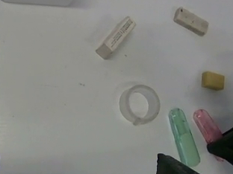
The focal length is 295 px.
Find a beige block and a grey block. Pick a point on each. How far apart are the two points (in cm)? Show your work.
Beige block: at (213, 79), depth ≈ 43.1 cm
Grey block: at (116, 37), depth ≈ 36.2 cm
Difference in the image plane ≈ 15.5 cm
Depth difference = 43.1 - 36.2 = 6.9 cm
Total distance = sqrt(difference in the image plane^2 + depth difference^2) = sqrt(15.5^2 + 6.9^2) = 17.0 cm
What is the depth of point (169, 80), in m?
0.418
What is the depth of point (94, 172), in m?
0.368
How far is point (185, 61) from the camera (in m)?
0.431
